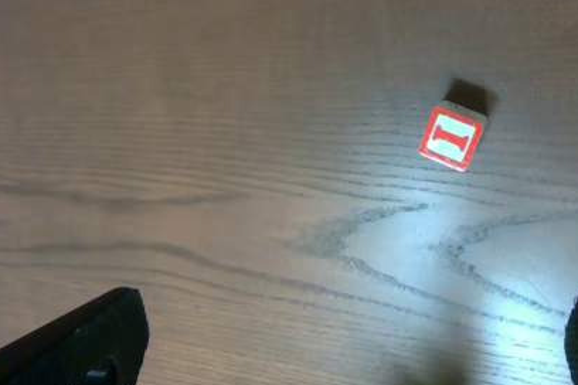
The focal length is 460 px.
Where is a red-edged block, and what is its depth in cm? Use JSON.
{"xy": [454, 132], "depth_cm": 25.7}
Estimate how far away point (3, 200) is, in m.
0.46
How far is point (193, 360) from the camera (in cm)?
41.8
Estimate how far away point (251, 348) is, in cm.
39.0
